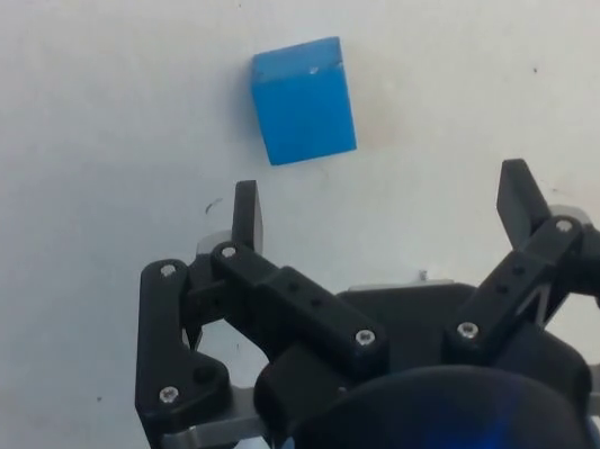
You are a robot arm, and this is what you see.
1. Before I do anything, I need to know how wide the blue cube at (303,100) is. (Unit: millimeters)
approximately 49mm
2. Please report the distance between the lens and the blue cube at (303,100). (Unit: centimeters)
approximately 36.2cm
